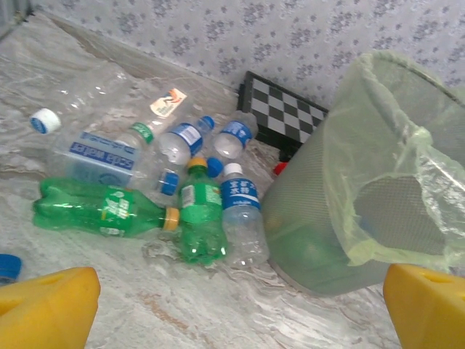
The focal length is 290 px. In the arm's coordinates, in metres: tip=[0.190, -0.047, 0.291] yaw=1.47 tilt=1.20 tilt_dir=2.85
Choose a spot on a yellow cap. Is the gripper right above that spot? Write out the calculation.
Yellow cap: pixel (172, 219)
Going straight down, the gripper lands: below the image
Offset right in the image ≈ 0.020 m
Offset up in the image ≈ 0.161 m
Image right, in the arm's axes = (cos(yaw), sin(yaw)) = (cos(1.47), sin(1.47)) = (0.101, 0.995)
Image up, in the arm's axes = (-sin(yaw), cos(yaw)) = (-0.995, 0.101)
Move = offset right · image right + offset up · image up = 0.020 · (0.101, 0.995) + 0.161 · (-0.995, 0.101) = (-0.158, 0.036) m
New position = tip + move = (0.190, -0.047) + (-0.158, 0.036) = (0.032, -0.011) m
Distance to move = √((-0.158)² + 0.036²) = 0.162 m
Lined up (within 0.02 m)? 0.162 ≥ 0.02, so no
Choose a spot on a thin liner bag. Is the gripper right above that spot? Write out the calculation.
Thin liner bag: pixel (349, 167)
Going straight down, the gripper lands: below the image
Offset right in the image ≈ 0.142 m
Offset up in the image ≈ 0.148 m
Image right, in the arm's axes = (cos(yaw), sin(yaw)) = (cos(1.47), sin(1.47)) = (0.101, 0.995)
Image up, in the arm's axes = (-sin(yaw), cos(yaw)) = (-0.995, 0.101)
Move = offset right · image right + offset up · image up = 0.142 · (0.101, 0.995) + 0.148 · (-0.995, 0.101) = (-0.133, 0.156) m
New position = tip + move = (0.190, -0.047) + (-0.133, 0.156) = (0.057, 0.109) m
Distance to move = √((-0.133)² + 0.156²) = 0.205 m
Lined up (within 0.02 m)? 0.205 ≥ 0.02, so no
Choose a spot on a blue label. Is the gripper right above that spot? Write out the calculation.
Blue label: pixel (102, 156)
Going straight down, the gripper lands: below the image
Offset right in the image ≈ -0.085 m
Offset up in the image ≈ 0.216 m
Image right, in the arm's axes = (cos(yaw), sin(yaw)) = (cos(1.47), sin(1.47)) = (0.101, 0.995)
Image up, in the arm's axes = (-sin(yaw), cos(yaw)) = (-0.995, 0.101)
Move = offset right · image right + offset up · image up = -0.085 · (0.101, 0.995) + 0.216 · (-0.995, 0.101) = (-0.224, -0.063) m
New position = tip + move = (0.190, -0.047) + (-0.224, -0.063) = (-0.034, -0.110) m
Distance to move = √((-0.224)² + (-0.063)²) = 0.233 m
Lined up (within 0.02 m)? 0.233 ≥ 0.02, so no
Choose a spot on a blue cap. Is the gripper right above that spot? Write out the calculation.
Blue cap: pixel (208, 122)
Going straight down, the gripper lands: below the image
Offset right in the image ≈ 0.054 m
Offset up in the image ≈ 0.372 m
Image right, in the arm's axes = (cos(yaw), sin(yaw)) = (cos(1.47), sin(1.47)) = (0.101, 0.995)
Image up, in the arm's axes = (-sin(yaw), cos(yaw)) = (-0.995, 0.101)
Move = offset right · image right + offset up · image up = 0.054 · (0.101, 0.995) + 0.372 · (-0.995, 0.101) = (-0.365, 0.091) m
New position = tip + move = (0.190, -0.047) + (-0.365, 0.091) = (-0.175, 0.044) m
Distance to move = √((-0.365)² + 0.091²) = 0.376 m
Lined up (within 0.02 m)? 0.376 ≥ 0.02, so no
